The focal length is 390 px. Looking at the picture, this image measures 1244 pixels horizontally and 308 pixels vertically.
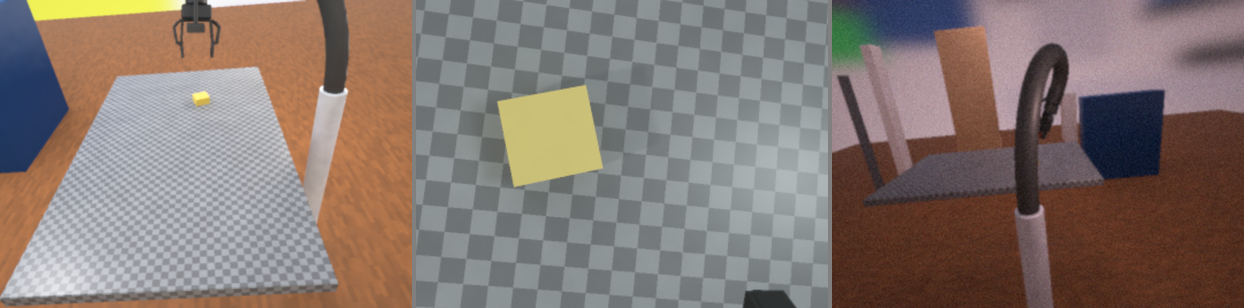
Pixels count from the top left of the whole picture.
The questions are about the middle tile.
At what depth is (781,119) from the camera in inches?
10.20

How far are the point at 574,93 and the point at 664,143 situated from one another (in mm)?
69

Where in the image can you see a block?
(549, 134)

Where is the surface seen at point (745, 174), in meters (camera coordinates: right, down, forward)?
(0.078, 0.012, 0.254)

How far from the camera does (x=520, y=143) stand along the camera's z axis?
203mm

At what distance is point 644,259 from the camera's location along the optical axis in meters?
0.241

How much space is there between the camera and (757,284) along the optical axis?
254 millimetres

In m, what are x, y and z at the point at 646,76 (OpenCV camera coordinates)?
(0.015, -0.049, 0.243)

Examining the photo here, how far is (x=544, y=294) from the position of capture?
0.229 meters

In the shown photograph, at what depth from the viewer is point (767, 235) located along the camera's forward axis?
0.839 feet

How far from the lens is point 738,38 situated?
255mm

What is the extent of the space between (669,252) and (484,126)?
0.136 meters

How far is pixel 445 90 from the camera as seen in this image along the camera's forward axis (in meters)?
0.219
